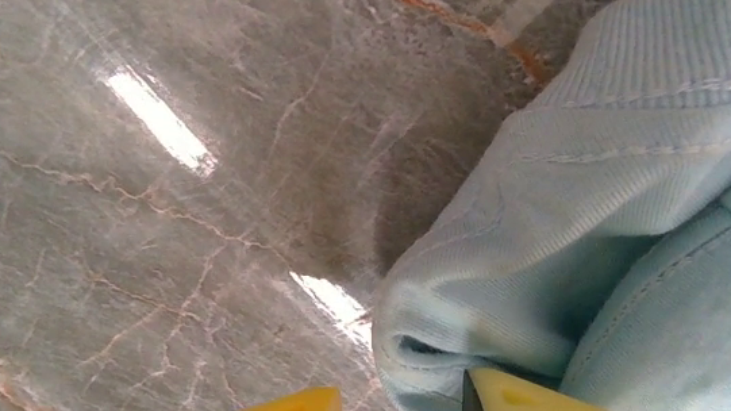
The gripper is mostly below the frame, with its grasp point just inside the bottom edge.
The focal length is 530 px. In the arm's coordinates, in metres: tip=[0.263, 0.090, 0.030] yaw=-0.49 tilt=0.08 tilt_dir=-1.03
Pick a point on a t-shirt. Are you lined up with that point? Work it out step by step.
T-shirt: at (645, 188)
Spot straight below the gripper: (400, 389)
Gap right in the picture ≈ 0.034 m
Gap up in the picture ≈ 0.041 m
Picture right, in the arm's axes = (cos(yaw), sin(yaw)) = (cos(-0.49), sin(-0.49)) = (0.882, -0.471)
Picture up, in the arm's axes = (-sin(yaw), cos(yaw)) = (0.471, 0.882)
Move = gap right × picture right + gap up × picture up = 0.034 × (0.882, -0.471) + 0.041 × (0.471, 0.882) = (0.049, 0.020) m
Goal = tip + move = (0.263, 0.090) + (0.049, 0.020) = (0.312, 0.110) m
Distance to move = √(0.049² + 0.020²) = 0.053 m
Lined up (within 0.02 m)? 0.053 ≥ 0.02, so no
